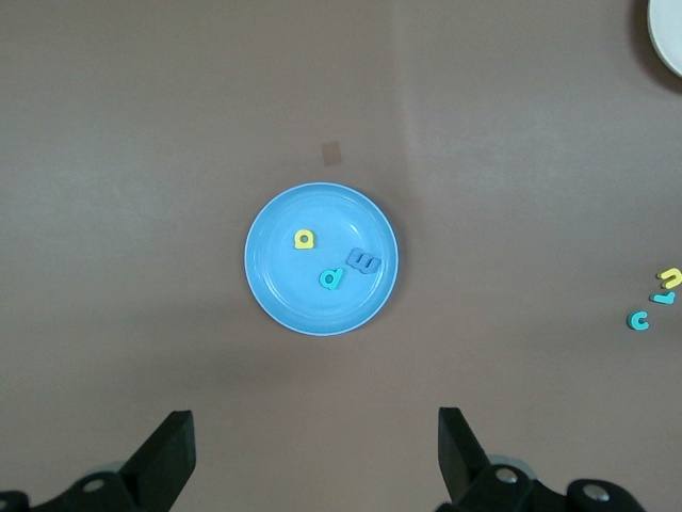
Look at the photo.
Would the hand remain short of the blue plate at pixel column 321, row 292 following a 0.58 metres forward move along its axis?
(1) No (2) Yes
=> 1
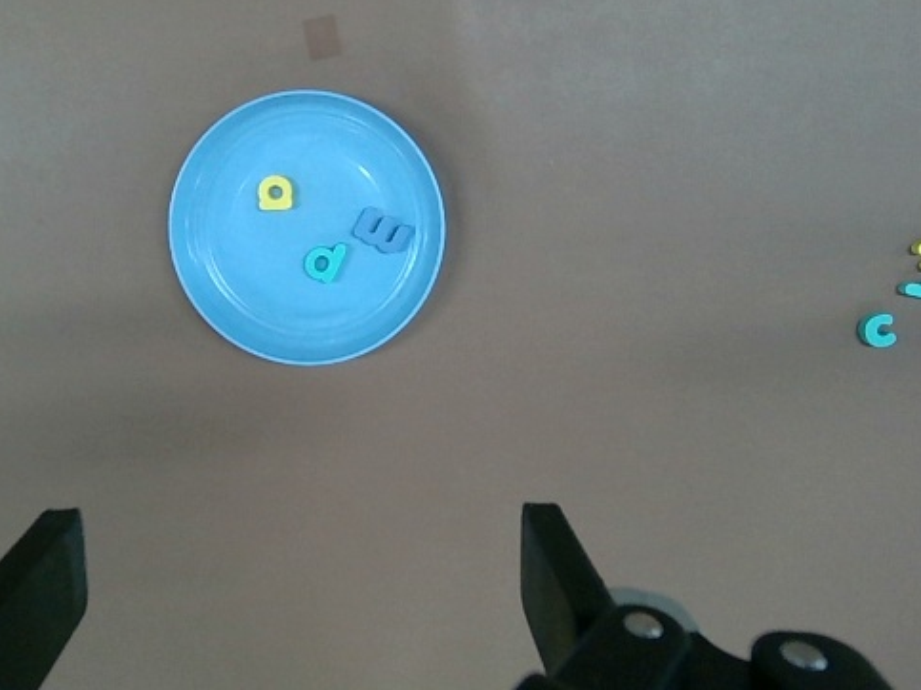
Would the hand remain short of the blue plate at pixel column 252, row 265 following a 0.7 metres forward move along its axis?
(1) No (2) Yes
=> 1
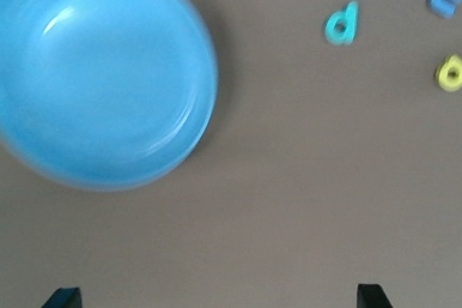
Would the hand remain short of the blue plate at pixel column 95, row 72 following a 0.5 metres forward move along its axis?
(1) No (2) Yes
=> 1
